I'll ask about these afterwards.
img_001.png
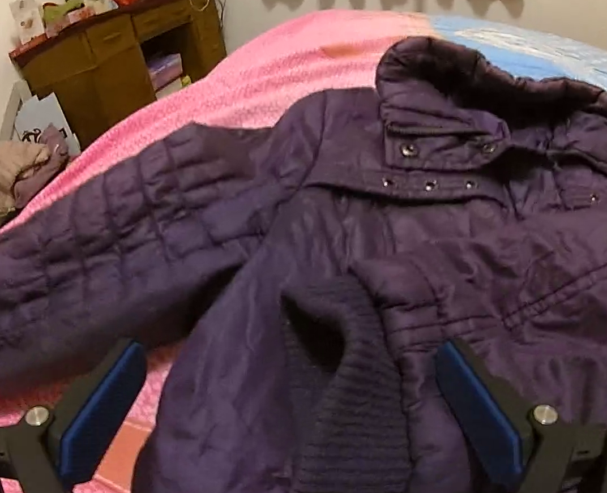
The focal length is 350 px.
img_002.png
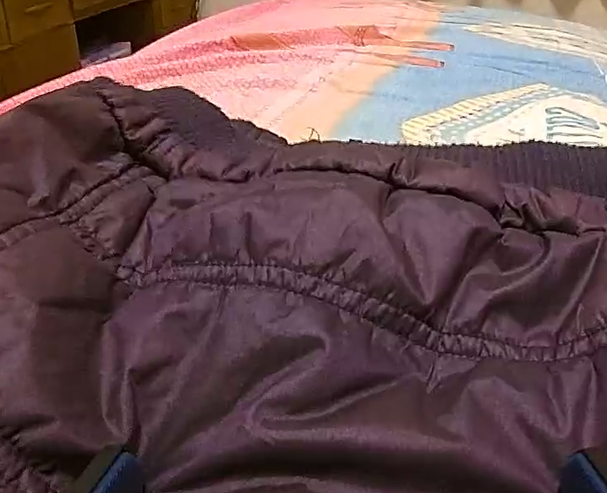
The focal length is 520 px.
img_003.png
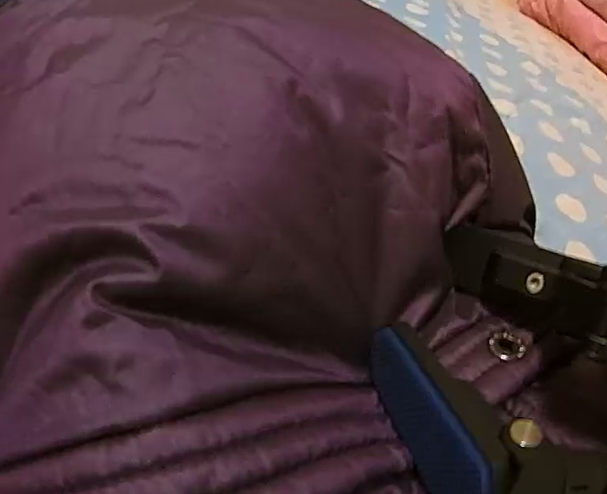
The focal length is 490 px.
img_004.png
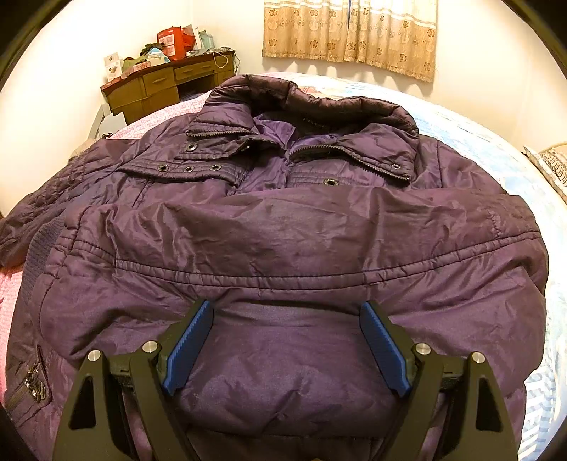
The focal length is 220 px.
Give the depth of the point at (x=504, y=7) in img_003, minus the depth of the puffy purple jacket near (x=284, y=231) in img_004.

70.9 cm

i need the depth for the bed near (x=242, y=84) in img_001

about 40.3 cm

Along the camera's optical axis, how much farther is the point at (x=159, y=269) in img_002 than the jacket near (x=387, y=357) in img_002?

about 2.5 cm

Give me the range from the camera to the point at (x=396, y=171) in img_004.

about 15.9 cm

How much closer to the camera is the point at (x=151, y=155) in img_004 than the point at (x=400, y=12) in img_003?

42.5 cm

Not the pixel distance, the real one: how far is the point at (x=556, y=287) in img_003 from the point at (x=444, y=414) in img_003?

about 8.3 cm

